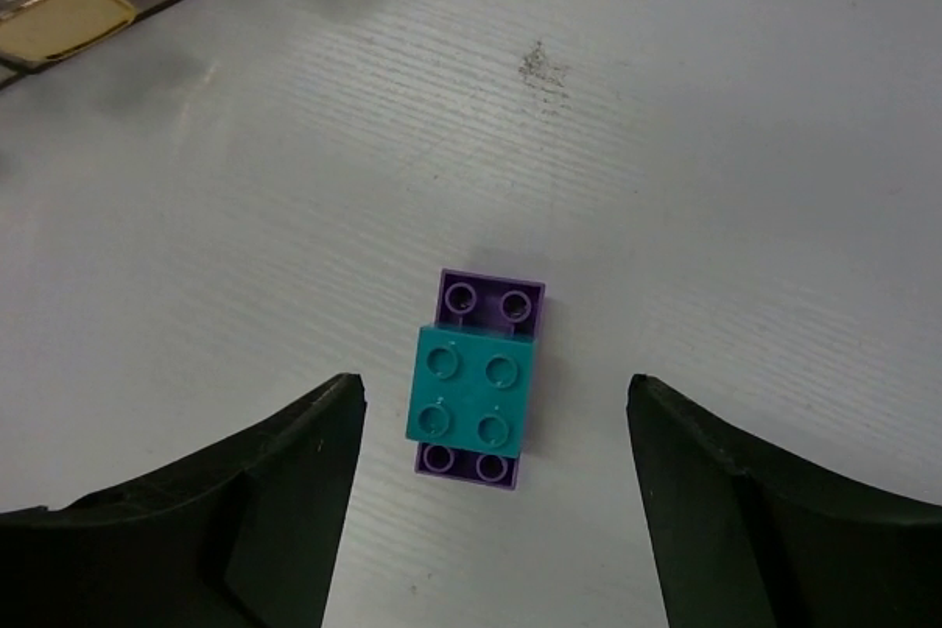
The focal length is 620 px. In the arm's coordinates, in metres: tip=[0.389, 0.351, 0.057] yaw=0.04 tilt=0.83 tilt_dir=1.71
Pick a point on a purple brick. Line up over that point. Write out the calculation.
Purple brick: pixel (438, 460)
Going straight down, the gripper lands at: (499, 379)
Offset right in the picture: about -0.020 m
Offset up in the picture: about -0.028 m
Picture right, in the arm's axes = (cos(yaw), sin(yaw)) = (cos(0.04), sin(0.04)) = (0.999, 0.040)
Picture up, in the arm's axes = (-sin(yaw), cos(yaw)) = (-0.040, 0.999)
Move = offset right * picture right + offset up * picture up = -0.020 * (0.999, 0.040) + (-0.028) * (-0.040, 0.999) = (-0.019, -0.029) m
New position = tip + move = (0.389, 0.351) + (-0.019, -0.029) = (0.370, 0.322) m
Length of the move = sqrt((-0.019)^2 + (-0.029)^2) = 0.035 m
Already lined up (within 0.02 m)? 0.035 >= 0.02, so no
